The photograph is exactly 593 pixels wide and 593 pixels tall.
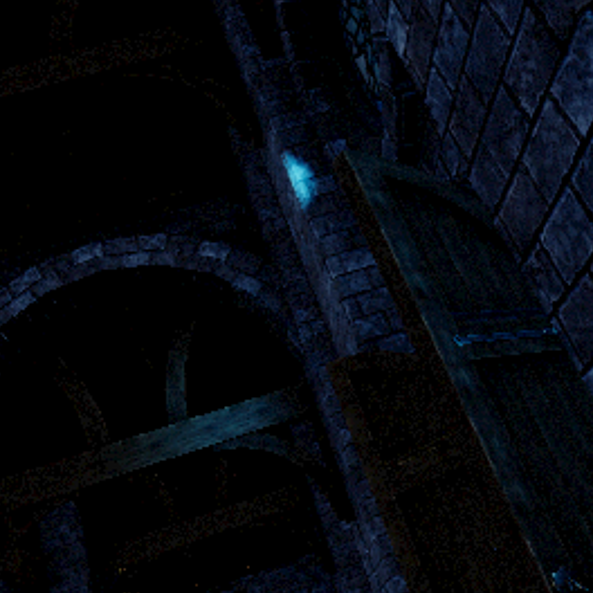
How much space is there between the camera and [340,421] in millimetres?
8100

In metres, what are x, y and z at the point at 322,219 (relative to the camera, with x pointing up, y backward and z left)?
(0.65, -5.79, -0.20)

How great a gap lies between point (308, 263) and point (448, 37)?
420cm

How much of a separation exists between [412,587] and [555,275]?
2811 millimetres

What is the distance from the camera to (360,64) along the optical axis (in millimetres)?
5197

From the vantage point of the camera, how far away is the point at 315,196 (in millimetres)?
5878

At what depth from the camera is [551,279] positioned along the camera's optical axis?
2.16m

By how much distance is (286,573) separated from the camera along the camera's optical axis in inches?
653

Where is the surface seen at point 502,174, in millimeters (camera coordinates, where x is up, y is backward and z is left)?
(389, -2233, -633)

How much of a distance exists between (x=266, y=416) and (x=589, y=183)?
7717 mm

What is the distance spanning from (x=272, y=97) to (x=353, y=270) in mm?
1875

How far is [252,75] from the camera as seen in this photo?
21.2ft

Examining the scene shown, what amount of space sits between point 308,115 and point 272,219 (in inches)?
135

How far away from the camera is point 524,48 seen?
1.86 m

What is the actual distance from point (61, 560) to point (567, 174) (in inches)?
538

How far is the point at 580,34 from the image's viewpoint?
1.62m

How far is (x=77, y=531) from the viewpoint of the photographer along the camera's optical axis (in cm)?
1395

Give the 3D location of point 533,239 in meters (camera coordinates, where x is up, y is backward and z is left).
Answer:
(0.18, -2.18, -0.70)
